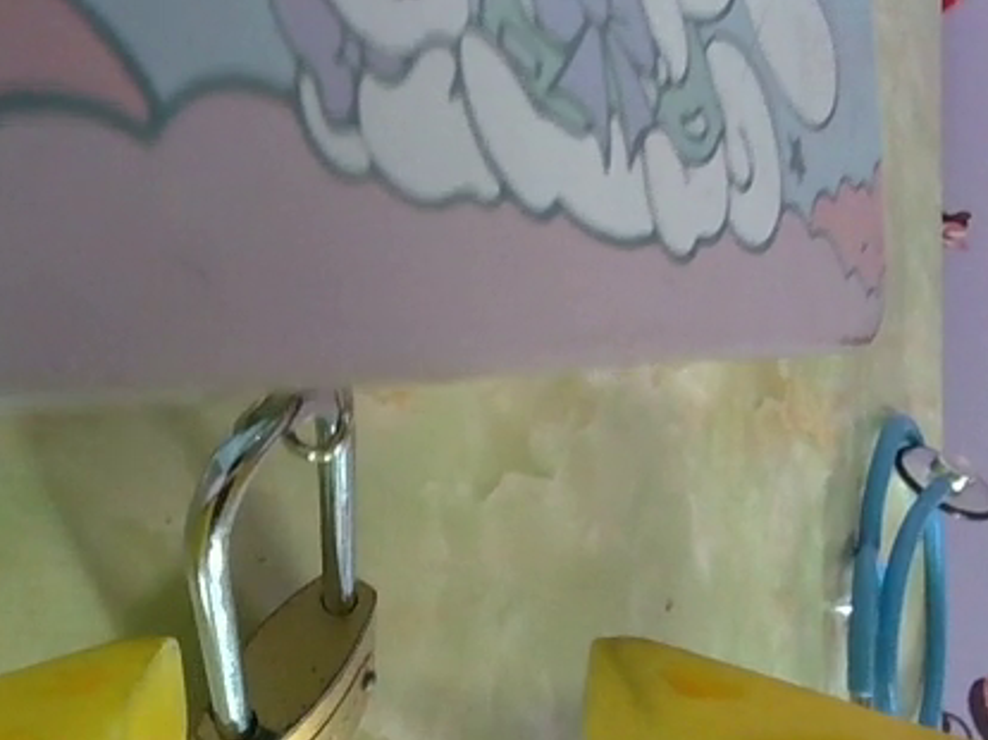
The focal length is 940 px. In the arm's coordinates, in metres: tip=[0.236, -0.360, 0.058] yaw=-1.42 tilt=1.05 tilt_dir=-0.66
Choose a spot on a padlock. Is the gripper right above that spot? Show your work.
Padlock: pixel (289, 719)
Going straight down, the gripper lands at: (198, 598)
Gap right in the picture ~ 0.011 m
Gap up in the picture ~ -0.015 m
Picture right, in the arm's axes = (cos(yaw), sin(yaw)) = (cos(-1.42), sin(-1.42)) = (0.150, -0.989)
Picture up, in the arm's axes = (-sin(yaw), cos(yaw)) = (0.989, 0.150)
Move = gap right * picture right + gap up * picture up = 0.011 * (0.150, -0.989) + (-0.015) * (0.989, 0.150) = (-0.013, -0.013) m
Target = tip + move = (0.236, -0.360) + (-0.013, -0.013) = (0.223, -0.373) m
Length of the move = sqrt((-0.013)**2 + (-0.013)**2) = 0.018 m
Lined up (within 0.02 m)? 0.018 < 0.02, so yes
